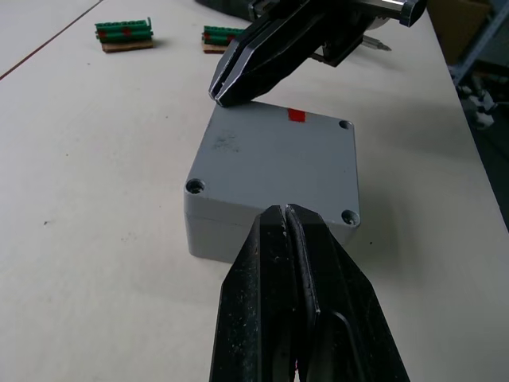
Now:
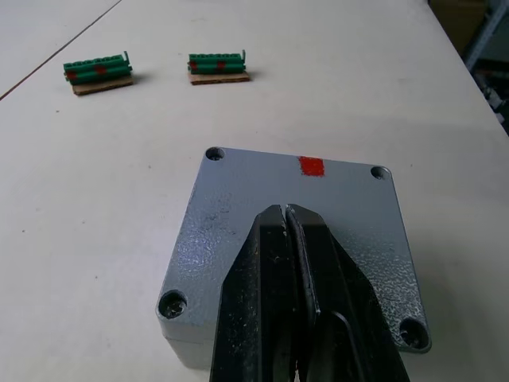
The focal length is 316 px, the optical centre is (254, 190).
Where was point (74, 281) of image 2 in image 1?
[108, 192]
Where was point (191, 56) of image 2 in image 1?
[205, 27]
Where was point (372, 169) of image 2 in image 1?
[340, 122]
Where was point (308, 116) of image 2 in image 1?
[301, 89]
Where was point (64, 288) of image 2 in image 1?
[101, 196]
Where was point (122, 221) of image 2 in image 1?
[145, 154]
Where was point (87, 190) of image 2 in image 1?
[116, 129]
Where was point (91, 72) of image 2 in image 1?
[119, 33]
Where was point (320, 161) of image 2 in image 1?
[303, 113]
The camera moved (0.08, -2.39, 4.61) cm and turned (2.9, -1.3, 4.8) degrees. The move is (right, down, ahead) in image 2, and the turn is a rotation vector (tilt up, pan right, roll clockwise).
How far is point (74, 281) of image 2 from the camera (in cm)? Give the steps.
In image 1: (108, 192)
Lens distortion: small
With the camera's turn undone = (108, 192) rotated by (-2.9, 1.3, -4.8) degrees = (118, 220)
Disparity in y = 220 - 281 = -61 px
Pixels from centre = 220 - 190 = 30 px
Depth = (focal length * move down - pixels from centre * move ahead) / disparity = (316 * (-2.39) - 30 * 4.61) / (-61) = (-755.24 - 138.3) / (-61) = -893.54 / (-61) = 14.6 cm
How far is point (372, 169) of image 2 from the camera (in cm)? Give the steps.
In image 1: (340, 122)
Lens distortion: small
With the camera's turn undone = (340, 122) rotated by (-2.9, 1.3, -4.8) degrees = (342, 131)
Disparity in y = 131 - 169 = -38 px
Pixels from centre = 131 - 190 = -59 px
Depth = (focal length * move down - pixels from centre * move ahead) / disparity = (316 * (-2.39) - (-59) * 4.61) / (-38) = (-755.24 - (-271.99)) / (-38) = -483.25 / (-38) = 12.7 cm
